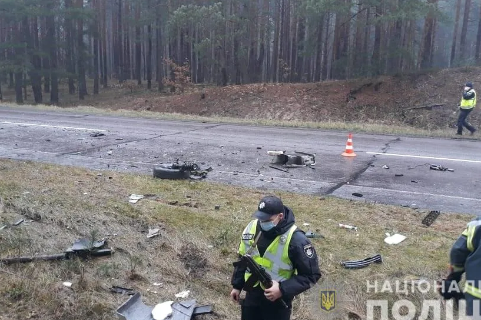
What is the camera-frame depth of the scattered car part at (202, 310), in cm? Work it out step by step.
Edges: (193, 311), (213, 308)
Real span parallel to the image plane ~ 19.6 cm
Apparent span = sqrt((213 - 193)**2 + (311 - 308)**2) = 20 px
Focal length ~ 460 px
Distance = focal length * real span / apparent span = 460 * 19.6 / 20 = 450.8 cm
